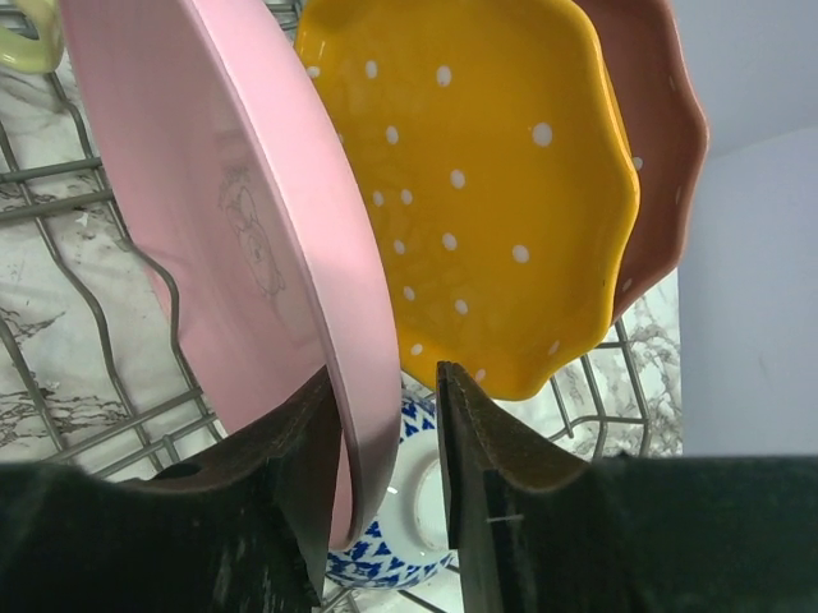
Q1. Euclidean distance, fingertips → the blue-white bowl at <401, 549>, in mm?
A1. I estimate 143mm.

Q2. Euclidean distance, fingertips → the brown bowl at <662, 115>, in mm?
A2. I estimate 149mm.

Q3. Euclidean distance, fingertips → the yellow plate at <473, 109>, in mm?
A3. I estimate 112mm.

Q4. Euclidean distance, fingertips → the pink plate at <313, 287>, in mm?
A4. I estimate 71mm.

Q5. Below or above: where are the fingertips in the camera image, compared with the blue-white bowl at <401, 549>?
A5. The fingertips appear above the blue-white bowl at <401, 549> in the camera image.

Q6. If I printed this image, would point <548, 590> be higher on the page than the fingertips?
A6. No.

